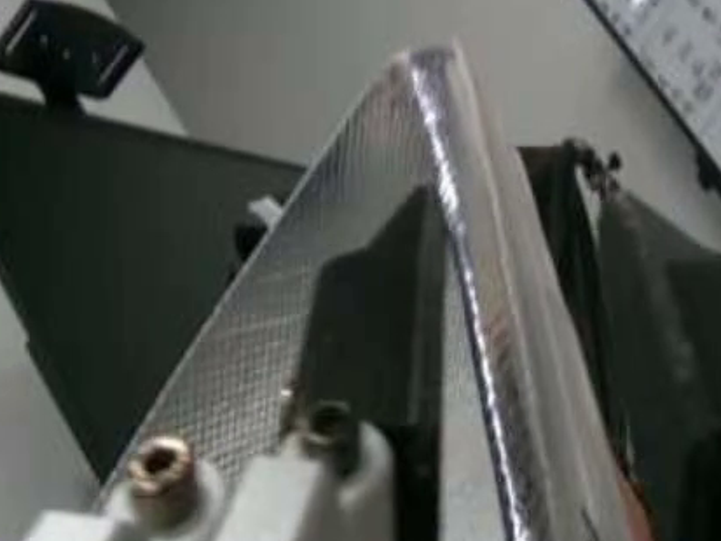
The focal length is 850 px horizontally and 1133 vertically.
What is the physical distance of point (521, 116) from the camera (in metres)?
2.832

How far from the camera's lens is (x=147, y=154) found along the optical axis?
1.251m

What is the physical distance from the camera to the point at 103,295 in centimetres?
97.9

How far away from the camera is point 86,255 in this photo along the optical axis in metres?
1.003

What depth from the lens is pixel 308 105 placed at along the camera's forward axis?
3.196 meters

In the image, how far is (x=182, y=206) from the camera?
4.075 feet

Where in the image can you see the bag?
(484, 407)
